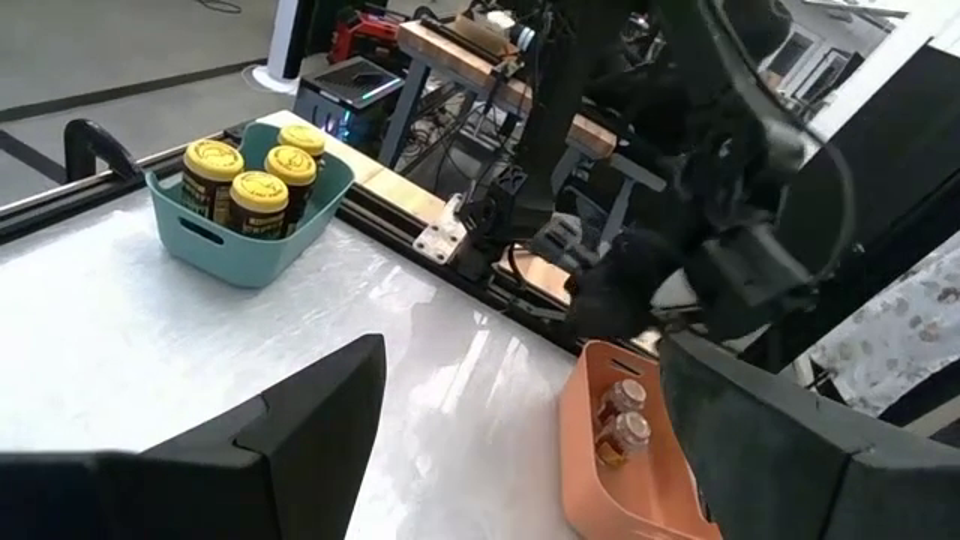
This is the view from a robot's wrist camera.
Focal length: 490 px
**Please say if the small jar seen at (621, 441) is on the left or right of the tool.**
Right.

**Compute the distance along the gripper's forward axis from the finger tips to the small jar seen at (621, 441). Report lengths in cm.**
31 cm.

**Teleop check: in the wrist view, should I jog up or down to line up with the small jar seen at (621, 441), and how far, in cm?**
27 cm down.

